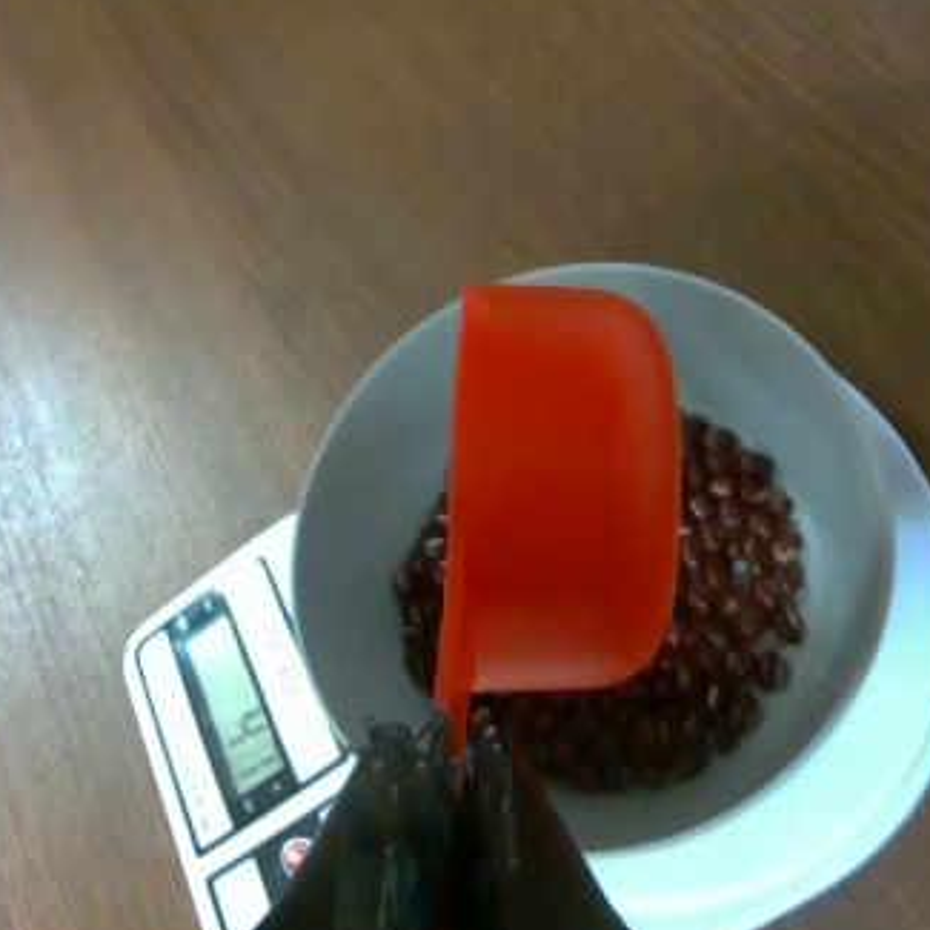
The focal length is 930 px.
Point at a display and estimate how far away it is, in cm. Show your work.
Position in the image: (233, 702)
Endpoints: (203, 628), (262, 783)
Size in pixels = sqrt((262 - 203)^2 + (783 - 628)^2) = 166 px
Real size: about 5.0 cm
Distance = focal length * real size / size in pixels = 930 * 5.0 / 166 = 28.0 cm
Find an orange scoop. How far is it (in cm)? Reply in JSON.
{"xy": [565, 482], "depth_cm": 10.0}
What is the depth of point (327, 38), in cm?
38.8
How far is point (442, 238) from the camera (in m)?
0.329
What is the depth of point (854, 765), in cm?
19.4
